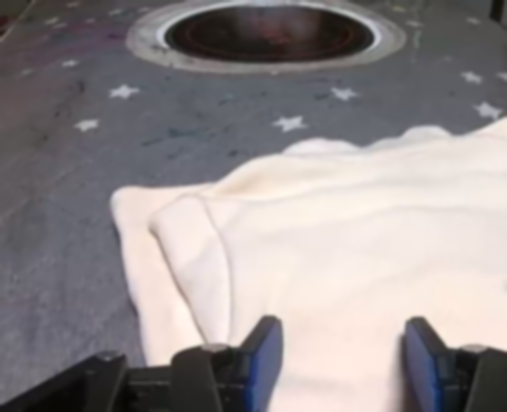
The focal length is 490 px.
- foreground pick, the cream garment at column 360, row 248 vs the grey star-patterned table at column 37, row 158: The cream garment.
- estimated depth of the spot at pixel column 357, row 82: 39 centimeters.
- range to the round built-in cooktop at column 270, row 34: 52 centimeters.
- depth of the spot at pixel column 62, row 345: 19 centimeters.
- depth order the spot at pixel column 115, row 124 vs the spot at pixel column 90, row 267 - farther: The spot at pixel column 115, row 124.
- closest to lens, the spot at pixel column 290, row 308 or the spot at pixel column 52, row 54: The spot at pixel column 290, row 308.
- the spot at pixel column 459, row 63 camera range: 44 centimeters.
